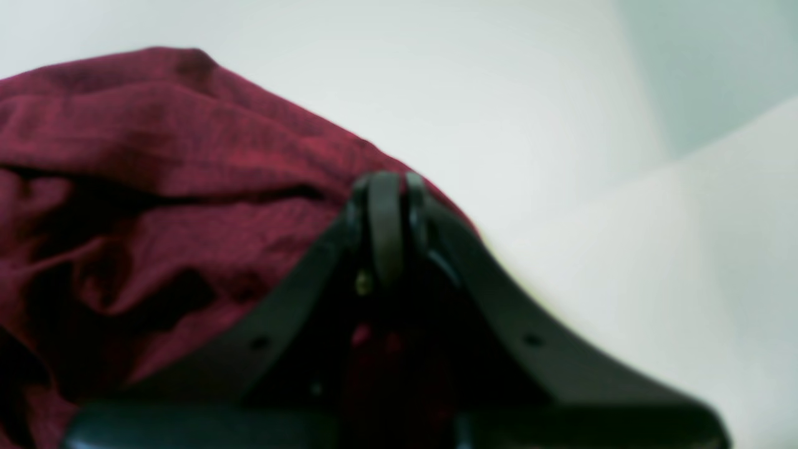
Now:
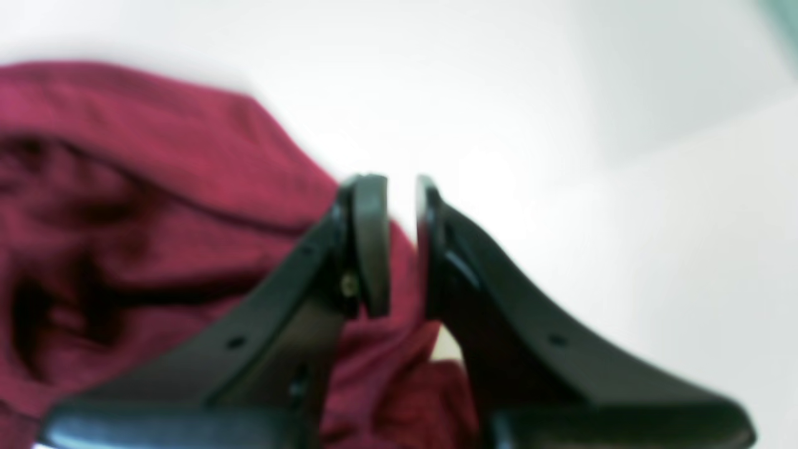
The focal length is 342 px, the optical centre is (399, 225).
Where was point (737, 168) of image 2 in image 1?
out of view
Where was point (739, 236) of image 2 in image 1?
out of view
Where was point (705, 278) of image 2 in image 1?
out of view
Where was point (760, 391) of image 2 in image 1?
out of view
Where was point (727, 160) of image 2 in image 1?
out of view
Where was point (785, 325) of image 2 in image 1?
out of view
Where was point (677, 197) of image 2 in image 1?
out of view
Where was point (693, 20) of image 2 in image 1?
out of view
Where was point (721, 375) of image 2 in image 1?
out of view
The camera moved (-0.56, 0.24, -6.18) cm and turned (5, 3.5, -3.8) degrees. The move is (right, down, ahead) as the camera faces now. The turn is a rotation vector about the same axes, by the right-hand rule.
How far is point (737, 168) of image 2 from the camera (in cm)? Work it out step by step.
Same point in image 1: out of view, so can't triangulate
Estimated depth ≈ 20.9 cm
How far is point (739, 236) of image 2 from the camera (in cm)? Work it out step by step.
Same point in image 1: out of view, so can't triangulate
Estimated depth ≈ 19.5 cm
